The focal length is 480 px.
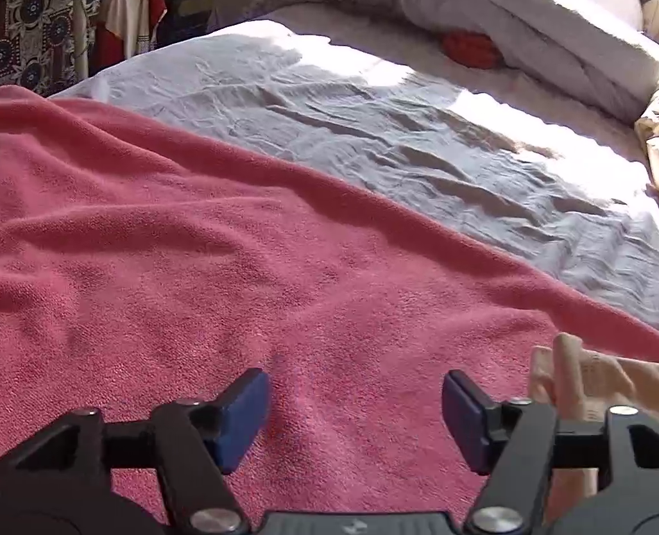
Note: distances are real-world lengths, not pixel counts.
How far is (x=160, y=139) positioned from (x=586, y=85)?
0.667 metres

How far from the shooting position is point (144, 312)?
0.680ft

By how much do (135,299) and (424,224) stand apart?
0.177 m

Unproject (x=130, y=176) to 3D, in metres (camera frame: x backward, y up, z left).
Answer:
(-0.280, 0.057, 0.126)

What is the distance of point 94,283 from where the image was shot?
0.696 feet

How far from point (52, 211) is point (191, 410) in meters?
0.199

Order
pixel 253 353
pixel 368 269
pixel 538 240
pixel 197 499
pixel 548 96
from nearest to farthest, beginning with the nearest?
pixel 197 499 < pixel 253 353 < pixel 368 269 < pixel 538 240 < pixel 548 96

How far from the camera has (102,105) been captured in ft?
1.021

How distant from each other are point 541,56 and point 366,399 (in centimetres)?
68.6

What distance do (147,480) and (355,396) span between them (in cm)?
9.3

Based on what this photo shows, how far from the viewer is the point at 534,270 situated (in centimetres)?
28.2

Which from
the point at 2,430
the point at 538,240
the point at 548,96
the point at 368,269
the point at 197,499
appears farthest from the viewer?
the point at 548,96

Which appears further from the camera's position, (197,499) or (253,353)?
(253,353)

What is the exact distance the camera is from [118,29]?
47.94 inches

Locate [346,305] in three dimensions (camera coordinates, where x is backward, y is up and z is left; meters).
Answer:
(-0.239, -0.019, -0.009)

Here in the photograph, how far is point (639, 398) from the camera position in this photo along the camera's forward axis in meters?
0.203

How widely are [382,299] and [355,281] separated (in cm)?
1.8

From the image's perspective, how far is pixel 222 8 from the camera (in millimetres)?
753

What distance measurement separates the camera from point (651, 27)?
1.545m

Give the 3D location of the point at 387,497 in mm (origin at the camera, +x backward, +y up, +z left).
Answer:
(-166, -87, -21)

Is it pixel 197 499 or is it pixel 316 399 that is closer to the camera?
pixel 197 499

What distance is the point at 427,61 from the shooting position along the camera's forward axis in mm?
631

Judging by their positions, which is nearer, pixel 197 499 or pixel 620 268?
pixel 197 499
